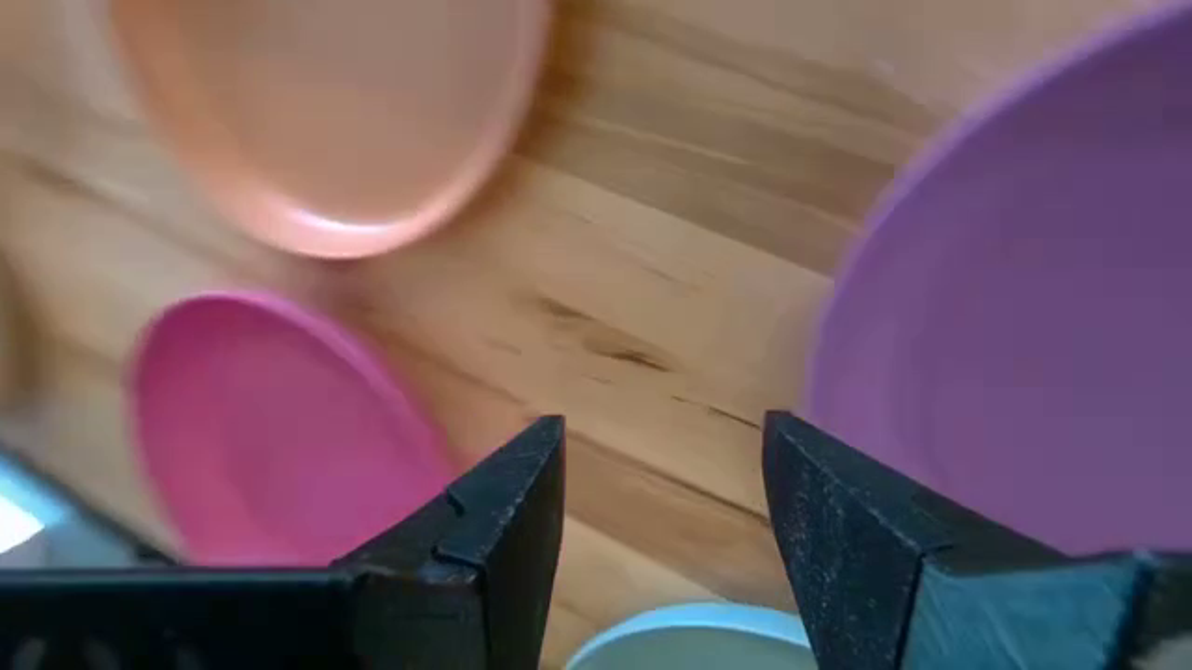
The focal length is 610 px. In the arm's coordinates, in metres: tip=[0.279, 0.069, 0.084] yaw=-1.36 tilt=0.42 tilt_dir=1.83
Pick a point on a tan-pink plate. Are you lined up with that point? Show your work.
Tan-pink plate: pixel (338, 105)
Spot straight below the gripper: (762, 293)
Error right in the picture ≈ -0.159 m
Error up in the picture ≈ 0.055 m
Picture right, in the arm's axes = (cos(yaw), sin(yaw)) = (cos(-1.36), sin(-1.36)) = (0.209, -0.978)
Picture up, in the arm's axes = (-sin(yaw), cos(yaw)) = (0.978, 0.209)
Move = error right × picture right + error up × picture up = -0.159 × (0.209, -0.978) + 0.055 × (0.978, 0.209) = (0.021, 0.167) m
New position = tip + move = (0.279, 0.069) + (0.021, 0.167) = (0.300, 0.236) m
Length of the move = √(0.021² + 0.167²) = 0.168 m
Lined up (within 0.02 m)? 0.168 ≥ 0.02, so no
